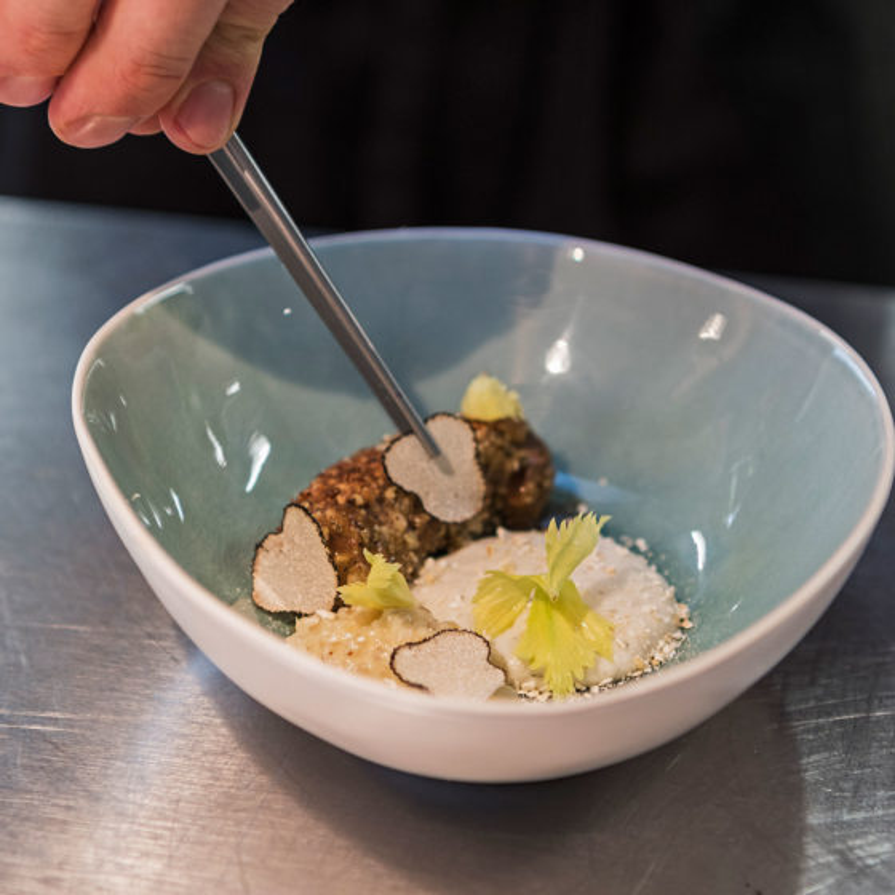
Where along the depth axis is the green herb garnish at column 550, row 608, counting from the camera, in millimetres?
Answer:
334 millimetres
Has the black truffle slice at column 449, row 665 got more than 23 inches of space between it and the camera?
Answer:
No
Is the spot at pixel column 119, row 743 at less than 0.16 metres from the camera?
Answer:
No
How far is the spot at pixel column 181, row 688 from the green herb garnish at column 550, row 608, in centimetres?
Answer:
8.2 centimetres
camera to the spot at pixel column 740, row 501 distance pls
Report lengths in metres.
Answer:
0.377 metres
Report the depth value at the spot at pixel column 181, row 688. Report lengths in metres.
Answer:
0.342 metres
